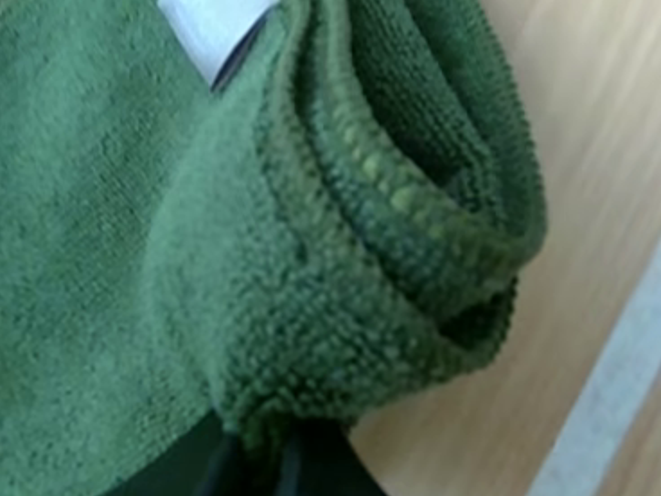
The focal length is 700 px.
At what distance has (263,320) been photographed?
0.10 m

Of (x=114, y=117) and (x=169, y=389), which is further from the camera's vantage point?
(x=114, y=117)

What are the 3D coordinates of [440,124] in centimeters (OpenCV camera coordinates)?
(2.1, -2.4, 13.2)

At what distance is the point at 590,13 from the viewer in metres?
0.16

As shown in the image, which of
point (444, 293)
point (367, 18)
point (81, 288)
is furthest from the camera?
point (81, 288)

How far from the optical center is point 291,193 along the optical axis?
0.10m

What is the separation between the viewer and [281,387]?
9.8cm

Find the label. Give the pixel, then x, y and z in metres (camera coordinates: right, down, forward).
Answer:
(218, 2), at (-0.024, -0.053, 0.149)

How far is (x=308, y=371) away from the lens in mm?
97

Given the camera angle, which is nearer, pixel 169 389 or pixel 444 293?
pixel 444 293

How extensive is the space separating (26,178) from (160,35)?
5.0 cm

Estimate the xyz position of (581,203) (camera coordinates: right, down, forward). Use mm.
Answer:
(58, -10, 158)

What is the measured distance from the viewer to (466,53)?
0.14 m

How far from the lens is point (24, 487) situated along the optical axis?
0.15 m

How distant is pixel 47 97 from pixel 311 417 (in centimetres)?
11.9

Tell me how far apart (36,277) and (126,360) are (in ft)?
0.12

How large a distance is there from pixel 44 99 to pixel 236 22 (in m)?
0.06

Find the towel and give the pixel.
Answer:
(31, 259)

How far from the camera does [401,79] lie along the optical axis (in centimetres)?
13.5
